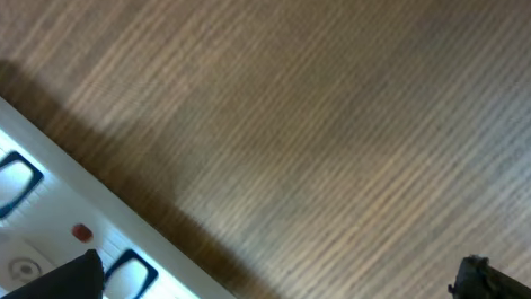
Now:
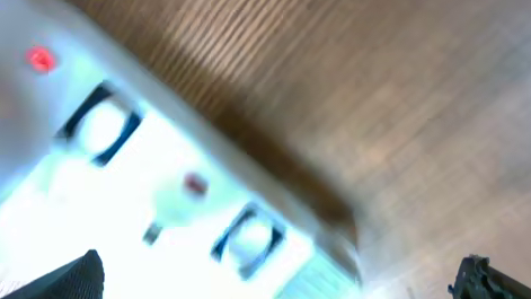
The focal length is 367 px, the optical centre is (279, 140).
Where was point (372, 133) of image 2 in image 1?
[334, 277]
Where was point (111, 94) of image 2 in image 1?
[132, 258]
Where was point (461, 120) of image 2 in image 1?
[400, 266]
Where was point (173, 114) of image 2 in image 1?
[179, 270]
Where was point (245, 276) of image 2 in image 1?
out of view
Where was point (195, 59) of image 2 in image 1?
[196, 222]
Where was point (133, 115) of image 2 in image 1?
[149, 274]
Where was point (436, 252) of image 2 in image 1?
out of view
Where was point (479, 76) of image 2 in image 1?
[408, 233]
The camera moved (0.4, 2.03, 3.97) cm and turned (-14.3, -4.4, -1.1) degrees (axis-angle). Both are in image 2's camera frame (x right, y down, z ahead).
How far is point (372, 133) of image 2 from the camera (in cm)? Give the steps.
In image 1: (334, 277)
Lens distortion: small
Corrected for the turn = (334, 277) rotated by (14.3, 4.4, 1.1) degrees = (358, 182)
Disparity in y = 182 - 133 = 49 px
Pixels from centre = 182 - 140 = 42 px
Depth = (focal length · move down - pixels from centre · move ahead) / disparity = (367 · 2.03 - 42 · 3.97) / 49 = (745.01 - 166.74) / 49 = 578.27 / 49 = 11.8 cm
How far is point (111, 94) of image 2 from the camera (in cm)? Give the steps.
In image 1: (132, 258)
Lens distortion: small
Corrected for the turn = (132, 258) rotated by (14.3, 4.4, 1.1) degrees = (168, 158)
Disparity in y = 158 - 94 = 64 px
Pixels from centre = 158 - 140 = 18 px
Depth = (focal length · move down - pixels from centre · move ahead) / disparity = (367 · 2.03 - 18 · 3.97) / 64 = (745.01 - 71.46) / 64 = 673.55 / 64 = 10.5 cm
